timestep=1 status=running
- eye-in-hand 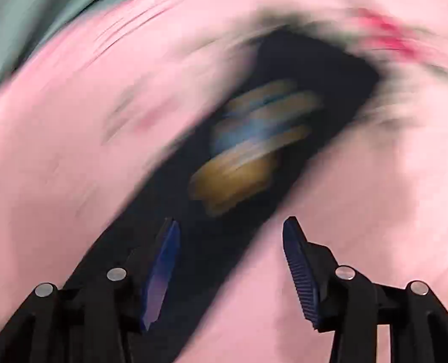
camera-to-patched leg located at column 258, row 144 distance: 0.213 meters.
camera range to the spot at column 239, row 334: 0.178 meters.
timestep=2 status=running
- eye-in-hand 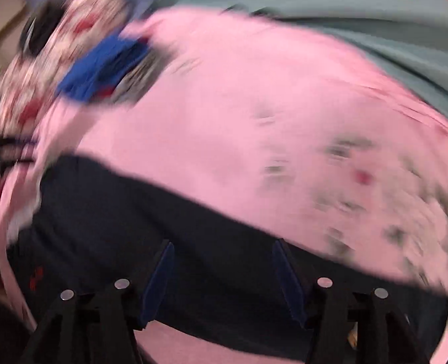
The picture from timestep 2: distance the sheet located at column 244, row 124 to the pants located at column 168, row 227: 0.164 meters.
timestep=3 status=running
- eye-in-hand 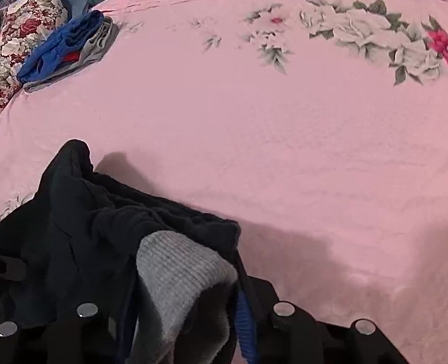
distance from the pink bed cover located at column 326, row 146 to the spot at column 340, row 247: 0.090 meters.
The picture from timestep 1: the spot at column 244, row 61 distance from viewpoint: 0.237 meters.
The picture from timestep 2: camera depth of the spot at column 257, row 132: 0.257 meters.
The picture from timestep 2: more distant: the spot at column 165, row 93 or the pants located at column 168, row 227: The spot at column 165, row 93.
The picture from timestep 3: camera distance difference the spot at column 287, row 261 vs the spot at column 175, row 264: 0.090 meters.
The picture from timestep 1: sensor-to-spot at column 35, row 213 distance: 0.276 meters.
